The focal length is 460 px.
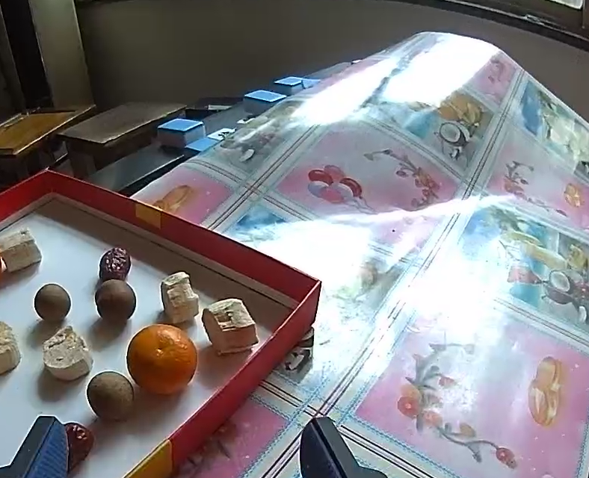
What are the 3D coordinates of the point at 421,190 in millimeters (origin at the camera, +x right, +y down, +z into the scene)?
(113, -44, 397)

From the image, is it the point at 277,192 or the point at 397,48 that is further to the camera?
the point at 397,48

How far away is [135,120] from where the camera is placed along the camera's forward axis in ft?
4.494

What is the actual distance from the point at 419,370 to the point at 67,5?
6.443 feet

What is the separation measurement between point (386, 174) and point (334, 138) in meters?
0.058

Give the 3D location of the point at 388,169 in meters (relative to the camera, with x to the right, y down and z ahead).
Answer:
(0.085, -0.063, 0.404)

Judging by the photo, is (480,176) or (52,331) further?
(480,176)

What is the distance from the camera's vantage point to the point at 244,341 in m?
0.230

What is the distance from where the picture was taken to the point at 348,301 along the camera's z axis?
28.6cm

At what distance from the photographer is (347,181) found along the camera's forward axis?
39.0 cm

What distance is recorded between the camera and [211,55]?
1603 mm

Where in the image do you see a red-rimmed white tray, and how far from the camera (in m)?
(219,411), 0.193 m

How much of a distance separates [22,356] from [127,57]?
6.021ft

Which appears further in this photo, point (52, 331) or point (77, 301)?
point (77, 301)

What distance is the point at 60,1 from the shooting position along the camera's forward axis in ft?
5.088

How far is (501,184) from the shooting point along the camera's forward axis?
1.404 ft

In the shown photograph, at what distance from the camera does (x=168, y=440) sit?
0.524ft

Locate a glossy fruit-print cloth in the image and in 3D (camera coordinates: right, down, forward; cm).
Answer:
[510,348], at (13.7, 6.0, 25.7)

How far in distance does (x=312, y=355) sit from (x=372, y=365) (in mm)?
34
